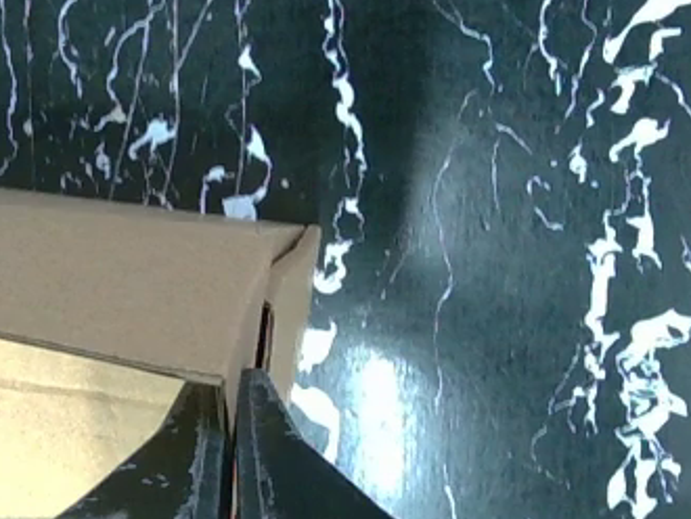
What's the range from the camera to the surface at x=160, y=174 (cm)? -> 33.5 centimetres
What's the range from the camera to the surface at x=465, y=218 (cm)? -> 33.6 centimetres
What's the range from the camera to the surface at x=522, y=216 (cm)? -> 33.6 centimetres
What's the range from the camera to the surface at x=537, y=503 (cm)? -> 35.5 centimetres
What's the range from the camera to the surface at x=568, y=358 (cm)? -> 34.5 centimetres
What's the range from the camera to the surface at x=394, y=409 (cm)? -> 35.0 centimetres
